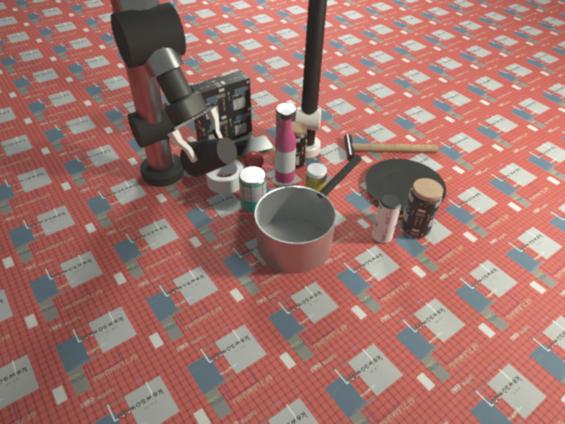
Q: depth of the phone at (253, 145)
Measure in metres. Digits only.
A: 1.49
Q: depth of the bottle at (285, 150)
Measure in metres. Digits only.
A: 1.29
Q: depth of the box at (227, 105)
Measure in metres. Digits only.
A: 1.42
Q: depth of the surface at (243, 127)
Measure in metres. Digits only.
A: 1.51
